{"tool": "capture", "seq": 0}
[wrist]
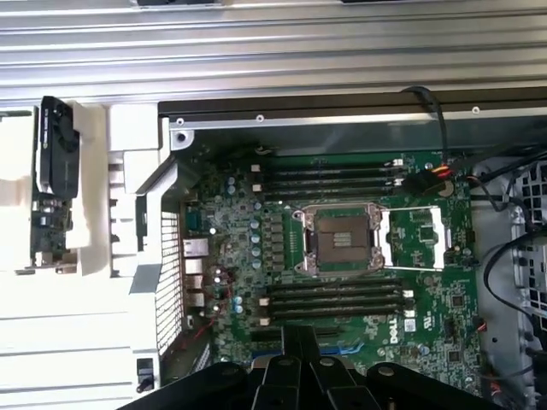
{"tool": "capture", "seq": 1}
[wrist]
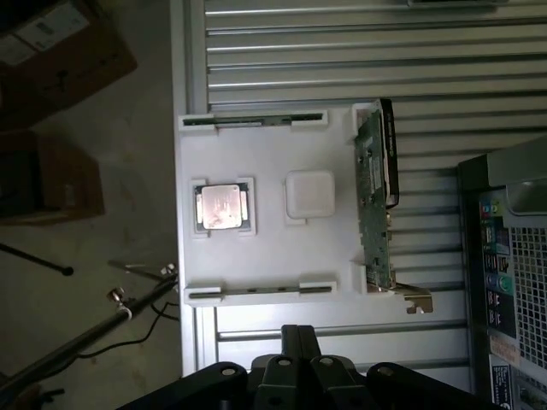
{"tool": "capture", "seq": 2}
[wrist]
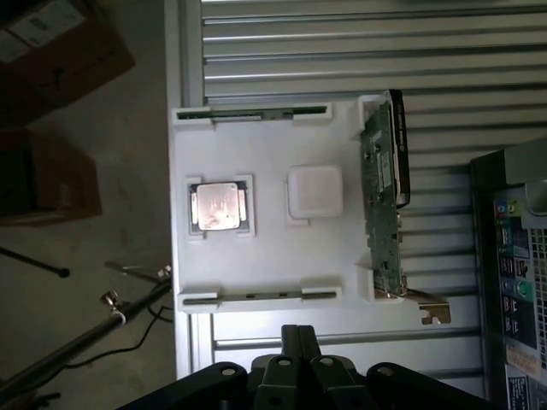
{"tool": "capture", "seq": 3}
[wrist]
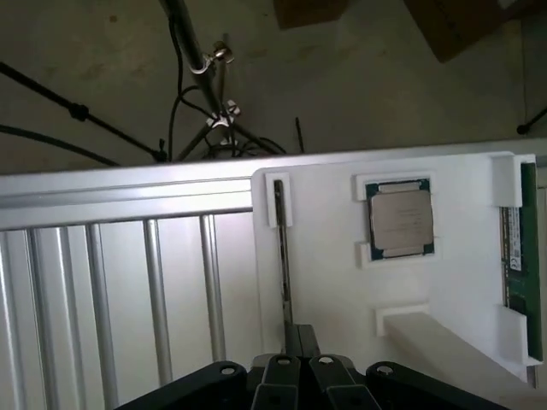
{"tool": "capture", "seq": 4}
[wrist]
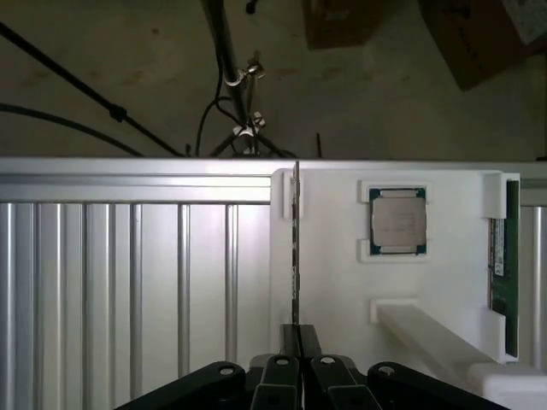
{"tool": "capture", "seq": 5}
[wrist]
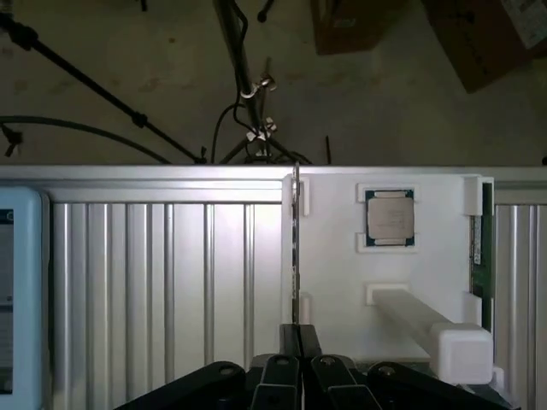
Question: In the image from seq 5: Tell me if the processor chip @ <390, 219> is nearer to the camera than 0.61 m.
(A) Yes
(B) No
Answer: A

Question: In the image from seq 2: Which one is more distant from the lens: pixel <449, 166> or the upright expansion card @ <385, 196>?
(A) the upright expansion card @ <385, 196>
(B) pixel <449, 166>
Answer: B

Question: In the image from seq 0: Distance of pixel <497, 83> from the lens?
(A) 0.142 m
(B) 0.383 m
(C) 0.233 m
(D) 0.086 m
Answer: B

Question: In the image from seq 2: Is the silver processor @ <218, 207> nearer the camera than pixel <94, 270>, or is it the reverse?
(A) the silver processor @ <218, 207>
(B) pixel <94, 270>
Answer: A

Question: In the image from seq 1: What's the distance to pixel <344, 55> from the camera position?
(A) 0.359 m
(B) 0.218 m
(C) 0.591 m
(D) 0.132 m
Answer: A

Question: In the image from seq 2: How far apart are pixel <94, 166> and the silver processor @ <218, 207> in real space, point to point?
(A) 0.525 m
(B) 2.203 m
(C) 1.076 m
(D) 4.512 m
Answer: C

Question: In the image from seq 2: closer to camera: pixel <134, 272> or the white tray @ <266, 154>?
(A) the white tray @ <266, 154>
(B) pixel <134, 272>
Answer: A

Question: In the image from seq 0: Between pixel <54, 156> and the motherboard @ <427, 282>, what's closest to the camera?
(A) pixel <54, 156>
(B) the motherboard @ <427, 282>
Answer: A

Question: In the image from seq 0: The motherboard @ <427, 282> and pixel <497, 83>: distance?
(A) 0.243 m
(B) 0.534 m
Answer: A

